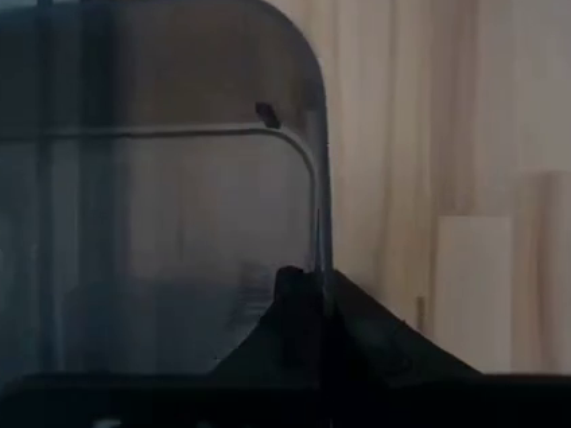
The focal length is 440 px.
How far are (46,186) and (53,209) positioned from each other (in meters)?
0.014

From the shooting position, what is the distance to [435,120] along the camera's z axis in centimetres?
26.3

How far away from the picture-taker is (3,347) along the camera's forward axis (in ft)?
0.860

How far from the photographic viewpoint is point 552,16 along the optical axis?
0.795 feet

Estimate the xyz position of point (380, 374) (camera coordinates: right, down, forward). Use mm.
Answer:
(13, 22, 60)

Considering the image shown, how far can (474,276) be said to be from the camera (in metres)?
0.255

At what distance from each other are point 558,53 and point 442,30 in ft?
0.212

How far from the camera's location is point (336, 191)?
28.4 centimetres

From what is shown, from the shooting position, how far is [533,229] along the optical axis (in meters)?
0.245

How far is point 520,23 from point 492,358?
19.3 centimetres

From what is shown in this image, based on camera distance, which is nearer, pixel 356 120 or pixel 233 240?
pixel 233 240

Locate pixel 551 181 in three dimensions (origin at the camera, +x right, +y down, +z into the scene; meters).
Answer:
(0.148, -0.018, 0.242)

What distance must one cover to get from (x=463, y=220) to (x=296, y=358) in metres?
0.221

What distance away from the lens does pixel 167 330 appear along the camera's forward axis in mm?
250

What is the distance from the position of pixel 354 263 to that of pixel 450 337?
0.235 feet

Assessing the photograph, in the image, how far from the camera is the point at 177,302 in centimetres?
25.1

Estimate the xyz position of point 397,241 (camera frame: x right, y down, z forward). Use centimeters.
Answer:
(7.0, 1.7, 27.0)

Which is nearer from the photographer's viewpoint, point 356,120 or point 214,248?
point 214,248

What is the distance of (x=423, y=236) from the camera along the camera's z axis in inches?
10.45

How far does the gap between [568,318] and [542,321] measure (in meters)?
0.013
